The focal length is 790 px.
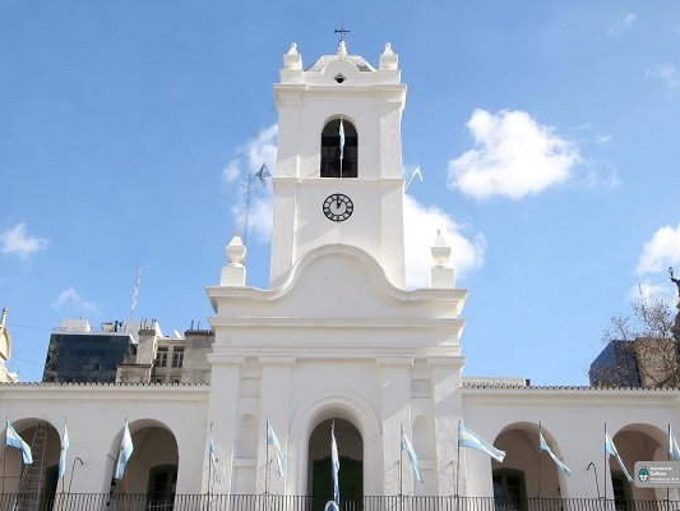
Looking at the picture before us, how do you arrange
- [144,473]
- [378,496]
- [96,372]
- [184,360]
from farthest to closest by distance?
[96,372], [184,360], [144,473], [378,496]

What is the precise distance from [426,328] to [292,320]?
4.12 m

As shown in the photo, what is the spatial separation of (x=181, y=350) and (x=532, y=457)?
89.0 ft

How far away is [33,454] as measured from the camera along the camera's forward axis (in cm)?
2483

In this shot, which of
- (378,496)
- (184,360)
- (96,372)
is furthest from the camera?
(96,372)

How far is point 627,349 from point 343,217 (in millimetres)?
14725

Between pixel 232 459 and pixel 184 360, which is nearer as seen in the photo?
pixel 232 459

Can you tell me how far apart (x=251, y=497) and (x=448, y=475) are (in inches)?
218

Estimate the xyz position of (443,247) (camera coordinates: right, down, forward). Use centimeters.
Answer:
(343, -28, 2627)

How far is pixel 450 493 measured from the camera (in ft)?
72.0

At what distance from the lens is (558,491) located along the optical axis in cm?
2429

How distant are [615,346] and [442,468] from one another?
1584cm

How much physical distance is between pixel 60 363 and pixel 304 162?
3724cm

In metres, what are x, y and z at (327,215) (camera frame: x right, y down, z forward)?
(-0.44, -1.37, 27.02)

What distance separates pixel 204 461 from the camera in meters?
22.5

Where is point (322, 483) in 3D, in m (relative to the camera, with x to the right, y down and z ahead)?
(-0.56, 7.12, 24.74)

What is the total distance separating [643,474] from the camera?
2016 cm

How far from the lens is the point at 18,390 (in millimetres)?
24033

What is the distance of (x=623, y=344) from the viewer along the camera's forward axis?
33.6 m

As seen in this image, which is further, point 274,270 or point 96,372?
point 96,372

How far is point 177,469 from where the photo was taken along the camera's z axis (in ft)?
78.7

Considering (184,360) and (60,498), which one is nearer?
(60,498)

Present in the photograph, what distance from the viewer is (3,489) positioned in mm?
24068
